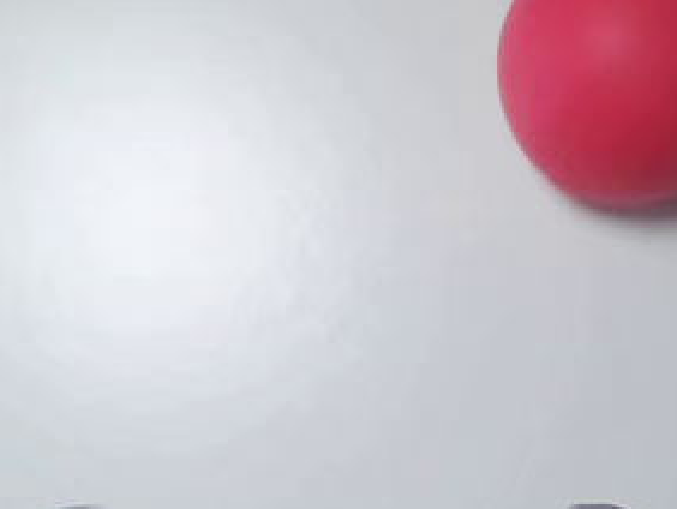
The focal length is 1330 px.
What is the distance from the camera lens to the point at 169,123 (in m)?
0.320

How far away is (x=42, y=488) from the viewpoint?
0.305 m

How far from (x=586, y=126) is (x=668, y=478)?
0.085 meters

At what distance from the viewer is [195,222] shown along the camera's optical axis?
0.314m

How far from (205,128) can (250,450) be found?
0.257ft

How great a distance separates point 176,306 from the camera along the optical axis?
12.22 inches

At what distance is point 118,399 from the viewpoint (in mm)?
307

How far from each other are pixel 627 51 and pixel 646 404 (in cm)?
8.4

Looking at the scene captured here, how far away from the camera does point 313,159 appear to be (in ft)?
1.031

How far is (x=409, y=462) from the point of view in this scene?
29.7 centimetres

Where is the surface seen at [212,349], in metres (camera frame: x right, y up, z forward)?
(-0.030, -0.022, 0.307)

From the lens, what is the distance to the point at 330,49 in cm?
32.0

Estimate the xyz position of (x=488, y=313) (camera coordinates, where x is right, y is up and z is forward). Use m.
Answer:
(0.034, -0.013, 0.302)

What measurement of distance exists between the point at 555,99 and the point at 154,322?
10.9cm

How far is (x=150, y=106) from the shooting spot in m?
0.321

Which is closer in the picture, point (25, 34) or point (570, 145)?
point (570, 145)

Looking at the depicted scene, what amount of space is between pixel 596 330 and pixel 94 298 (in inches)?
4.69

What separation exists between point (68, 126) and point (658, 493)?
16.8 cm

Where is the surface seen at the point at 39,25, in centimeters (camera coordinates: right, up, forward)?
(-7.9, 6.0, 32.9)
